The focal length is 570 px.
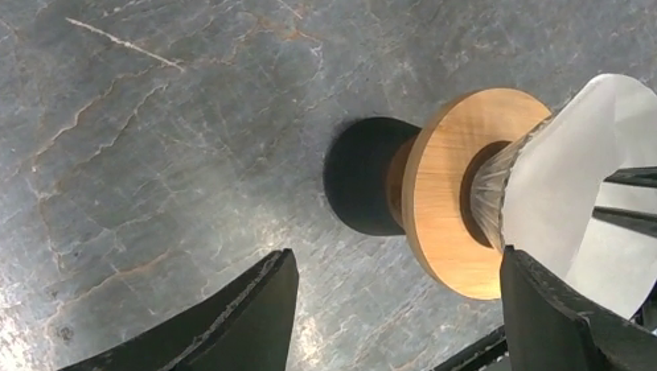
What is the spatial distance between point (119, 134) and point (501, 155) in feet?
0.75

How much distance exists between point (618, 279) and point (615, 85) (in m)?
0.09

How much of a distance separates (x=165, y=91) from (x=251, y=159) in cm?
6.9

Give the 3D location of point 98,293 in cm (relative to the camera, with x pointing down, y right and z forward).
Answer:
(6.6, -13.8, 36.7)

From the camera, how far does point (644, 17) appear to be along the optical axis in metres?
0.57

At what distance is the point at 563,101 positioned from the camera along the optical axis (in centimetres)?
52.5

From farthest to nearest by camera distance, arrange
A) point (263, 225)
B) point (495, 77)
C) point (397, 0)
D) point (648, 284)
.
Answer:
point (495, 77) → point (397, 0) → point (263, 225) → point (648, 284)

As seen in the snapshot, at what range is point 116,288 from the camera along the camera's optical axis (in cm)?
37.2

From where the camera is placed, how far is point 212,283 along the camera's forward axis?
398mm

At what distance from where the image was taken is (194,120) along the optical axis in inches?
15.03

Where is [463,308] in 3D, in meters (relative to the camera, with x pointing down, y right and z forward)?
(0.109, 0.120, 0.495)

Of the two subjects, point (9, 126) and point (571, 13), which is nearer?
point (9, 126)

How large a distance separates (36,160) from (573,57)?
452 mm

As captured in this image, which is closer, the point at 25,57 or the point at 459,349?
the point at 25,57

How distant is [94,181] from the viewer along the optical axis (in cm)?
36.1

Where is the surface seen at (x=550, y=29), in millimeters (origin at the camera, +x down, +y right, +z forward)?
(-146, 207, 510)

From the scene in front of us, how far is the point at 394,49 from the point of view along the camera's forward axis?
44.0cm

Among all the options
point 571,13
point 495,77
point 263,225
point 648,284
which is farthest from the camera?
point 571,13

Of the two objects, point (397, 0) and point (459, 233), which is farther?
point (397, 0)

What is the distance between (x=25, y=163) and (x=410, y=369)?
0.32m

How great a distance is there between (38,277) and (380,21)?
0.28m

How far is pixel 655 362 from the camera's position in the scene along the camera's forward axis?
71 mm

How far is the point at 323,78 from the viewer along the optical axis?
1.369 feet
